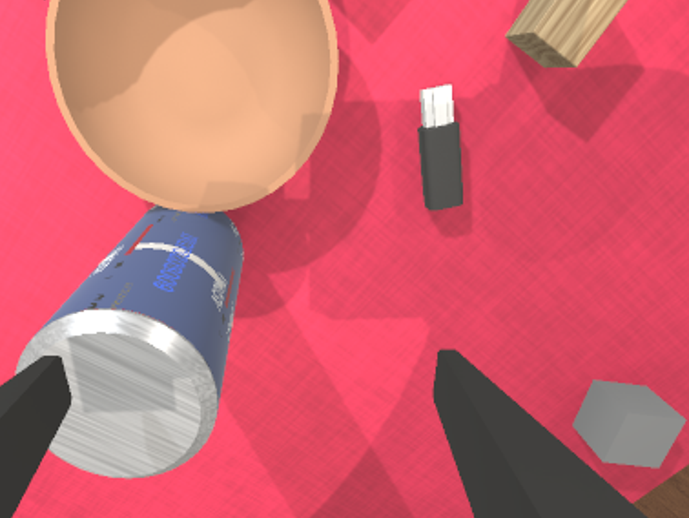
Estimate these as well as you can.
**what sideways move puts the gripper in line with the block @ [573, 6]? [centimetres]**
right: 11.2

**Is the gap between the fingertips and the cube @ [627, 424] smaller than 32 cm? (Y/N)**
Y

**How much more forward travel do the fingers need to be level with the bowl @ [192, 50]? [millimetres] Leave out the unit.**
147

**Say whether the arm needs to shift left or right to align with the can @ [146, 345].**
left

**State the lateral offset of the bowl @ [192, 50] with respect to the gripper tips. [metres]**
left: 0.032

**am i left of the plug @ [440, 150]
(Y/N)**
Y

